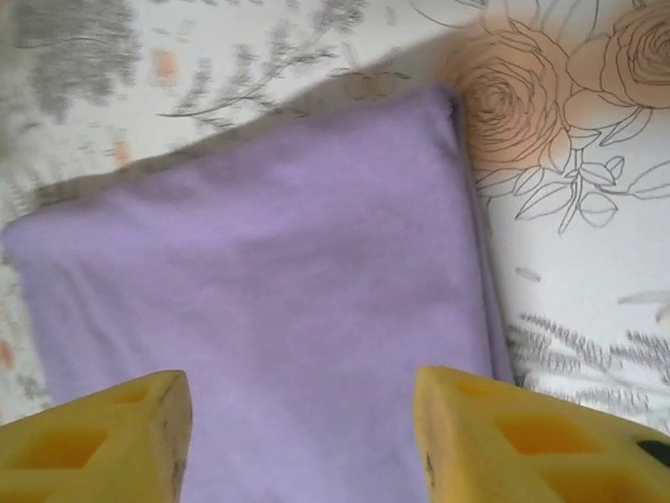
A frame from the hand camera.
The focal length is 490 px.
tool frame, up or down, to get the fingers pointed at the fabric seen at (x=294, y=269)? Down.
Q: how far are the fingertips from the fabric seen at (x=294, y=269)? 0.093 m.
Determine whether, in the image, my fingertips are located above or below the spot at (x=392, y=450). Above.
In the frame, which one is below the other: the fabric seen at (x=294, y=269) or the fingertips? The fingertips.
